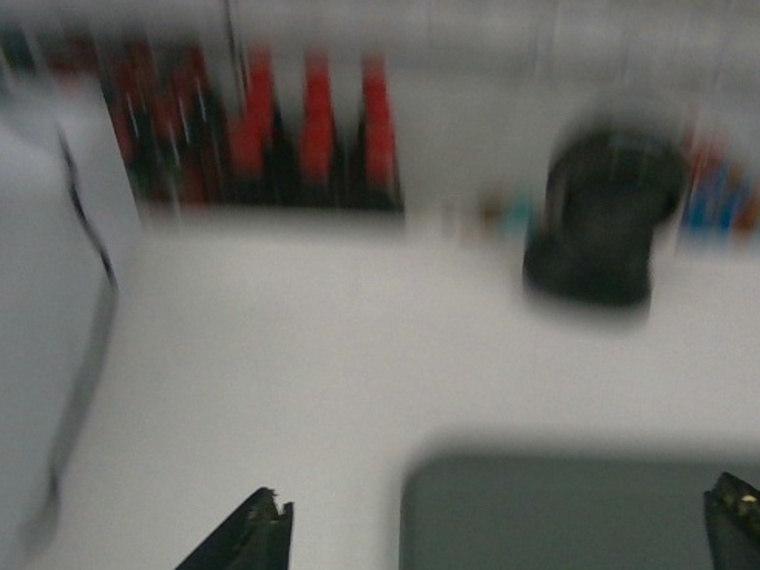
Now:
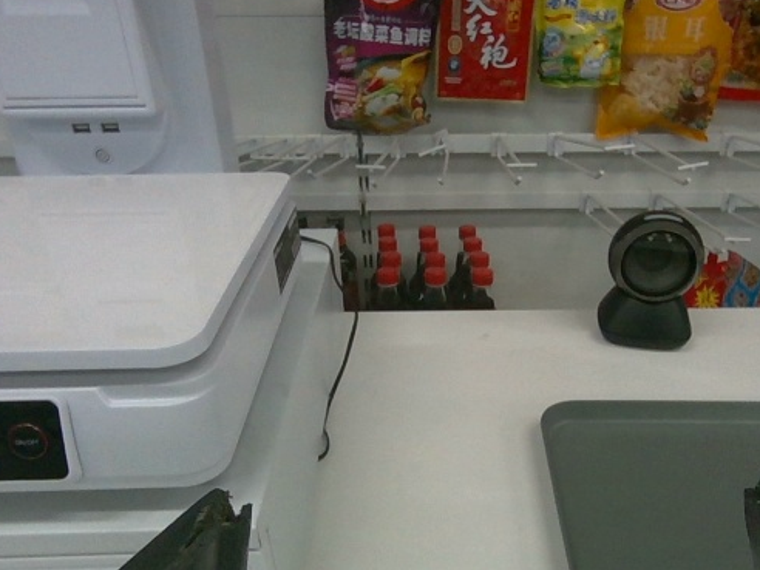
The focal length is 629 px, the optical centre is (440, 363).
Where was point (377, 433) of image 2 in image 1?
[145, 488]
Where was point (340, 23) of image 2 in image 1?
out of view
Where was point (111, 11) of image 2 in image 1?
out of view
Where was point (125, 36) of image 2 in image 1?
out of view
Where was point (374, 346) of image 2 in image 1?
[184, 296]
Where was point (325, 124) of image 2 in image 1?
out of view
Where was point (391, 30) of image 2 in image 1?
out of view
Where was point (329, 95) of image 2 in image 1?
out of view
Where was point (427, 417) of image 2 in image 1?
[233, 454]
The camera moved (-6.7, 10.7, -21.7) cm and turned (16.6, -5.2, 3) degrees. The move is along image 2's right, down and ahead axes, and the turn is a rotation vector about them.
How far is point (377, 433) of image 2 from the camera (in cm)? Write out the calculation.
Same point in image 1: (145, 488)
Lens distortion: small
With the camera's turn undone = (145, 488) rotated by (-16.6, 5.2, -3) degrees = (197, 701)
Disparity in y = 701 - 433 = 268 px
Pixels from centre = 701 - 363 = 338 px
Depth = (focal length * move down - pixels from centre * move ahead) / disparity = (629 * 10.7 - 338 * (-21.7)) / 268 = (6730.3 - (-7334.6)) / 268 = 14064.9 / 268 = 52.5 cm
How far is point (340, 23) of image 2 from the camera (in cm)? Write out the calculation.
Same point in image 1: out of view, so can't triangulate
Depth by eye ~ 92.2 cm
